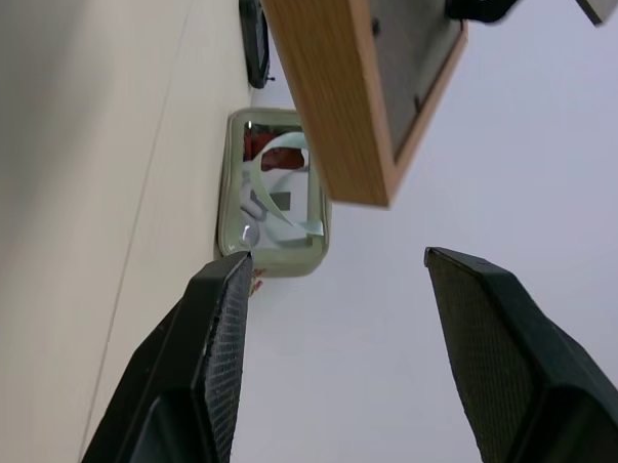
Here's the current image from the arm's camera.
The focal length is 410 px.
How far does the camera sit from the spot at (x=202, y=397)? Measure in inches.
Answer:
approx. 2.3 in
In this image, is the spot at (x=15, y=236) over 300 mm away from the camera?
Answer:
nope
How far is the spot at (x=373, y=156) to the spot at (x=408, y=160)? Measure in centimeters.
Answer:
approx. 3.4 cm
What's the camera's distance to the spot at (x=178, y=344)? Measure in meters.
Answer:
approx. 0.064 m
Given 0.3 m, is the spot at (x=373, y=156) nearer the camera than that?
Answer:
yep
